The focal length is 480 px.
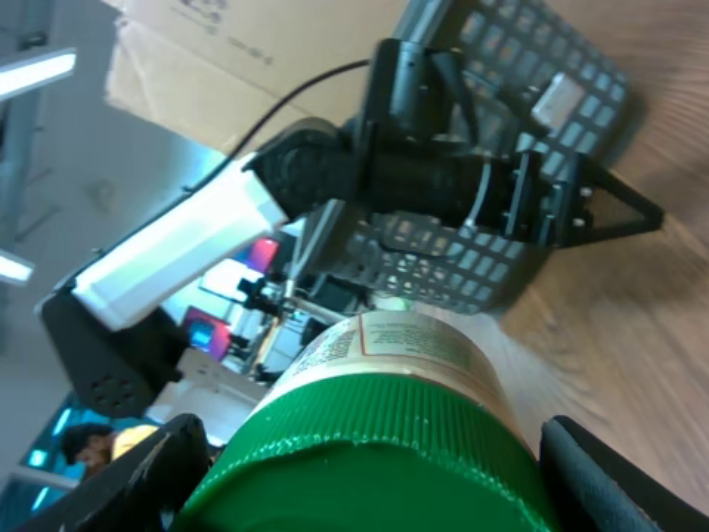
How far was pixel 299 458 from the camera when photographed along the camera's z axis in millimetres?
70

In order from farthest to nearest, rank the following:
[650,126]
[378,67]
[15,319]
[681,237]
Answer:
[15,319] → [650,126] → [681,237] → [378,67]

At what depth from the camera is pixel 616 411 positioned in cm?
40.2

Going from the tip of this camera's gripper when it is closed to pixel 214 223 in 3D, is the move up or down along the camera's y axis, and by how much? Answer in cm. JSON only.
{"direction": "up", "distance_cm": 7.1}

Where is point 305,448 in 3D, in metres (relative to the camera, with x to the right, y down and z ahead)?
(-0.007, 0.026, 0.069)

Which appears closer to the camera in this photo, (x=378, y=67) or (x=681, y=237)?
(x=378, y=67)

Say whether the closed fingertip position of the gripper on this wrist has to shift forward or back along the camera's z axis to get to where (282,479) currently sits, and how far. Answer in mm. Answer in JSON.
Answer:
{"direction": "back", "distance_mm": 25}

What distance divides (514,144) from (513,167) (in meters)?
0.14

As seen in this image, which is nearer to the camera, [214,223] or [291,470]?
[291,470]

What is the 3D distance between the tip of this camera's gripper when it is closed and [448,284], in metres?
0.51

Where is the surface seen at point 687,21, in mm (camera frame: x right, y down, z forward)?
(384, -282, 528)

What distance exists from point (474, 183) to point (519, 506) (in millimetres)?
329

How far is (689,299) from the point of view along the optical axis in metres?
0.38

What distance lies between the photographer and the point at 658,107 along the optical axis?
515 mm

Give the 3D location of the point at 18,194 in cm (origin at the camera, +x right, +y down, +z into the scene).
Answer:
(-300.0, -64.2, 439.4)

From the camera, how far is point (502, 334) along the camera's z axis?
610 mm

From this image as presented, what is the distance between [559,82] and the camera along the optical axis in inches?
19.00

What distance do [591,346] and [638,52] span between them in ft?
1.31

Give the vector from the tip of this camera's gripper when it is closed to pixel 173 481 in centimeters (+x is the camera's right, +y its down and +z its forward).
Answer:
(-3.4, 0.1, -1.4)

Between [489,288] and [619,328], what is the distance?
0.18 m

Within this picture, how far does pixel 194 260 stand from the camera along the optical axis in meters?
0.43

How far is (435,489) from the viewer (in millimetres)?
67

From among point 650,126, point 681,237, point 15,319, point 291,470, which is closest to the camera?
point 291,470

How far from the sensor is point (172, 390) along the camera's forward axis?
0.46 metres

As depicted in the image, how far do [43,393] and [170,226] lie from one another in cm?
568.2

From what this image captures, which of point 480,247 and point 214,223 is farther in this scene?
point 480,247

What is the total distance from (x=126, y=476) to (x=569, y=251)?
0.56m
